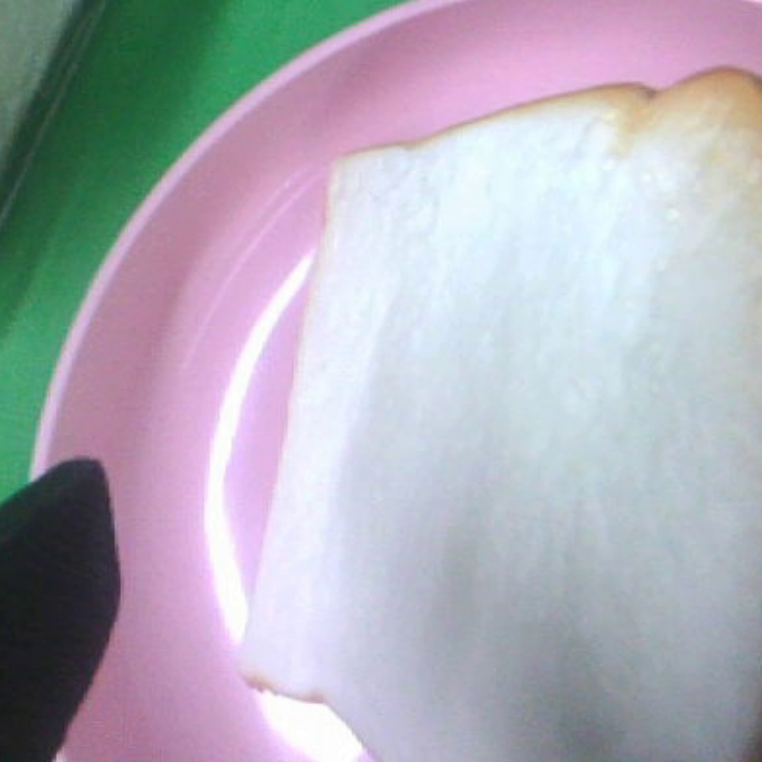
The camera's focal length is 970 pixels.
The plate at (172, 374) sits 21 cm from the camera.
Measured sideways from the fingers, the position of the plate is 6 cm to the left.
